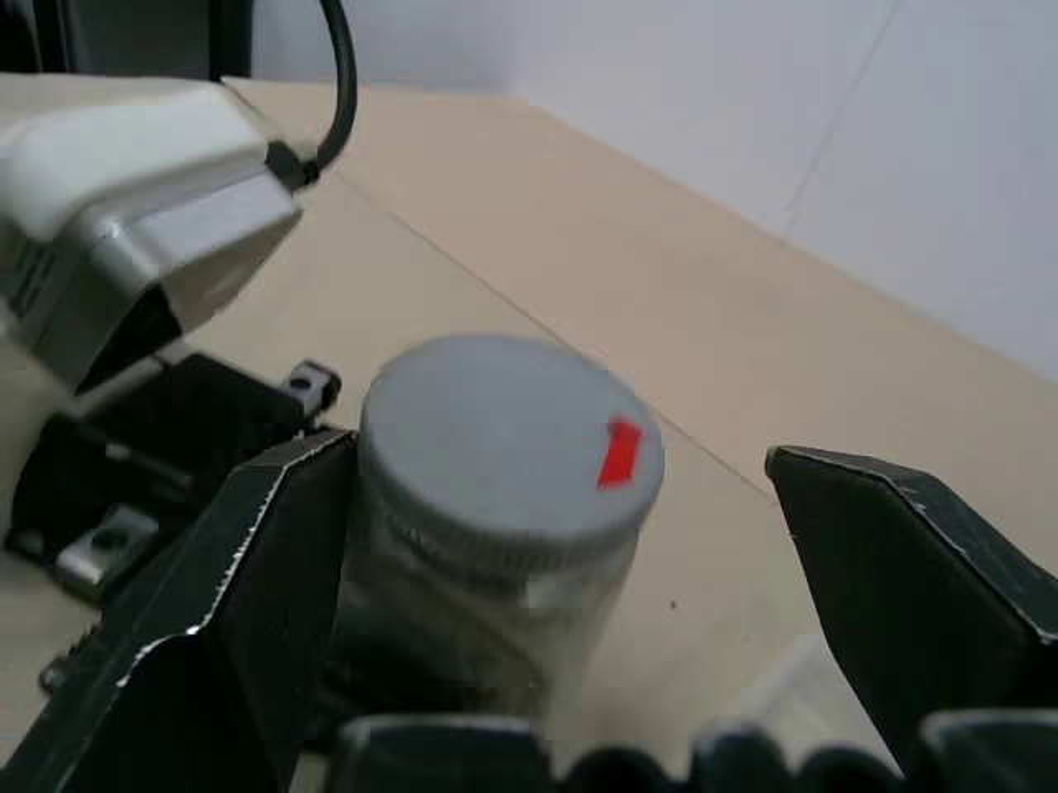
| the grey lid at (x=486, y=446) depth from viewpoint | 9.4 centimetres |
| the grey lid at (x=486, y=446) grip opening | 4.5 centimetres |
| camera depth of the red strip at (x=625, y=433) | 10.2 centimetres |
